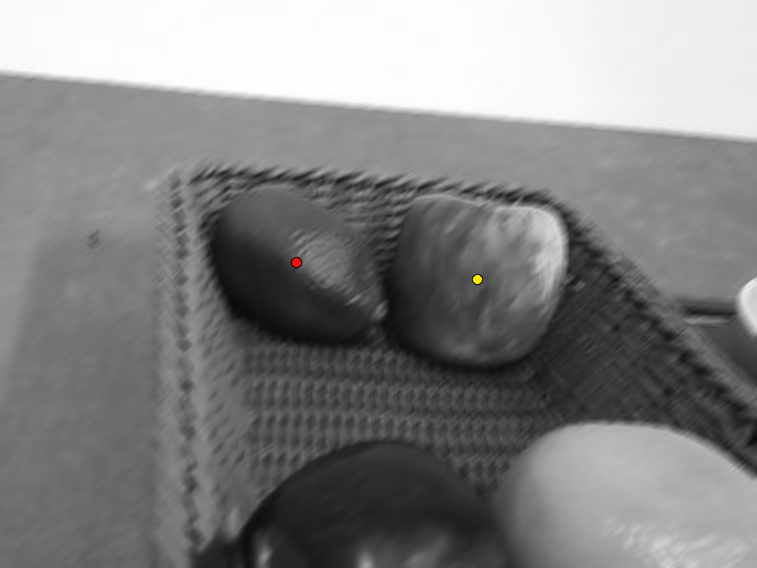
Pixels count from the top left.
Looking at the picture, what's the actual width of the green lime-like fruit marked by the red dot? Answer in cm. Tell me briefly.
I'd put it at 5.7 cm.
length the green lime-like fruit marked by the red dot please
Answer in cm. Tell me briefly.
around 8.4 cm
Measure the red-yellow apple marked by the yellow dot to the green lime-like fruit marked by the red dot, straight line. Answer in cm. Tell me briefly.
Approximately 7.2 cm.
